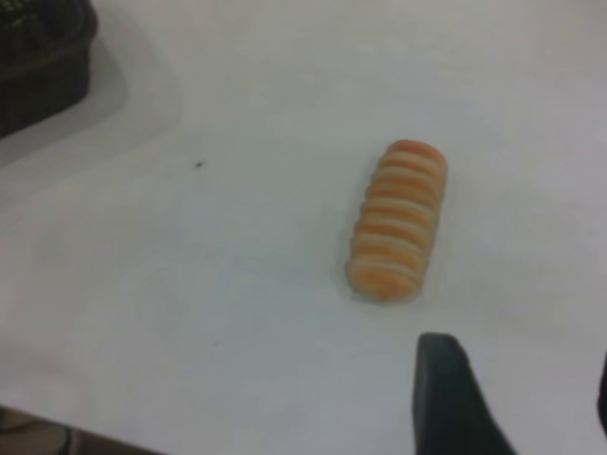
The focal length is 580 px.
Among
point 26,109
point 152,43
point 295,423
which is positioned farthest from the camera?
point 152,43

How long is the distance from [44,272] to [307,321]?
22.1cm

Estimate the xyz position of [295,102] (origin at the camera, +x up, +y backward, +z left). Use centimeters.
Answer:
(12.5, -55.7, 0.3)

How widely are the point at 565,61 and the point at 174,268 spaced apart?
1.398 feet

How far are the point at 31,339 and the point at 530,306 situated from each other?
388 millimetres

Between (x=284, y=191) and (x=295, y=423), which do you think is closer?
(x=295, y=423)

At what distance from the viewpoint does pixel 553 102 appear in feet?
1.797

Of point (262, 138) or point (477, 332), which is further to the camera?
point (262, 138)

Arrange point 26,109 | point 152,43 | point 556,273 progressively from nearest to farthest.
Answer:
1. point 556,273
2. point 26,109
3. point 152,43

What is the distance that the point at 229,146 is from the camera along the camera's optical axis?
53.5cm

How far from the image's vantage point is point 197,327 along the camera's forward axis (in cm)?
45.2

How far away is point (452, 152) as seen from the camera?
0.524 m

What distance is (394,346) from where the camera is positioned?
0.440 metres

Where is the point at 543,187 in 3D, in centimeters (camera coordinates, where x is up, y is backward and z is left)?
(3.9, -50.4, -21.3)

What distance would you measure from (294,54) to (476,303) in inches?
12.08

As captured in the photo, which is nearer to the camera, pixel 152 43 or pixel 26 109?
pixel 26 109

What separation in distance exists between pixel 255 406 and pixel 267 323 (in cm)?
6.3

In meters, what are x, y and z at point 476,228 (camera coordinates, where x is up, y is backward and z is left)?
(0.003, -0.486, -0.150)

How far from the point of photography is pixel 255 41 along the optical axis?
596 mm

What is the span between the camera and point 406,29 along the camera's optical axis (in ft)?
1.962

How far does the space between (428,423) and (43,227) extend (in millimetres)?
473

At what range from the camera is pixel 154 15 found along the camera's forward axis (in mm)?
619

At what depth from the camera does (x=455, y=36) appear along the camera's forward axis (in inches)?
23.27
